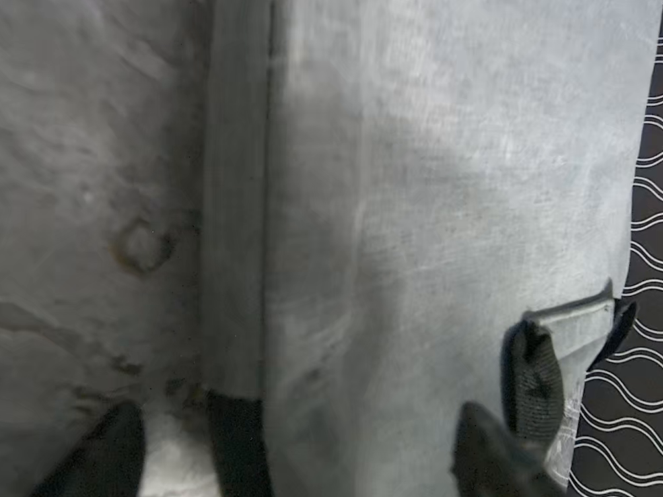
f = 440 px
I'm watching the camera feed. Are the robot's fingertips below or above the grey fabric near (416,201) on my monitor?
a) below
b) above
a
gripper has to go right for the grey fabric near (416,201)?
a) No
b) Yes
b
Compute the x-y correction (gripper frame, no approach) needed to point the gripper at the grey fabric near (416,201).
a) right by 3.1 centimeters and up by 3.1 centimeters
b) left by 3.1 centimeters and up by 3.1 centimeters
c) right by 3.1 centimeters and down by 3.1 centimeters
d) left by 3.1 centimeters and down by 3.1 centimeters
a
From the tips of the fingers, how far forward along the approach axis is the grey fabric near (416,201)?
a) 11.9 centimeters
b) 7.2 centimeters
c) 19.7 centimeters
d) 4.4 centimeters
d
